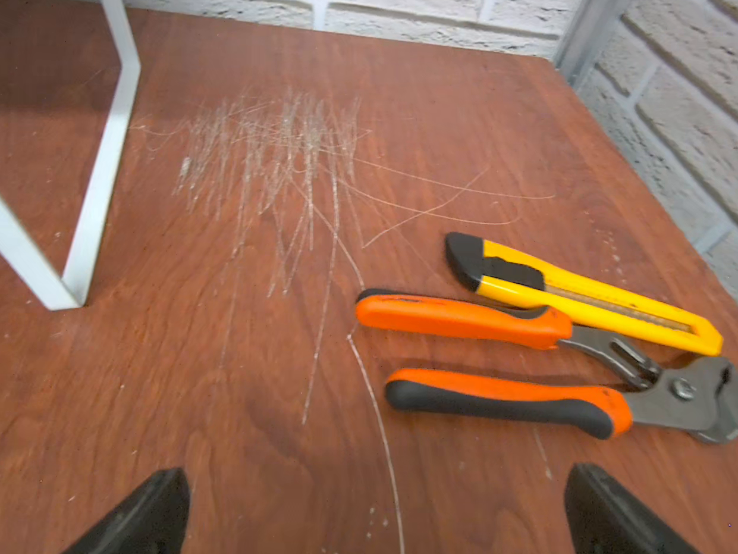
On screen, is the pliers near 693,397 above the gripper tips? yes
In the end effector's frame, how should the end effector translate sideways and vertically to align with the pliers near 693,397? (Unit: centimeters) right: 15.5cm, then down: 5.7cm
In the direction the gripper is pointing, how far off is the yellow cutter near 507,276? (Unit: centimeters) 12.9cm
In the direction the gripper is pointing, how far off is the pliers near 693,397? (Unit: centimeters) 8.9cm
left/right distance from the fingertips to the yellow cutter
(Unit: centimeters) right: 6.8cm
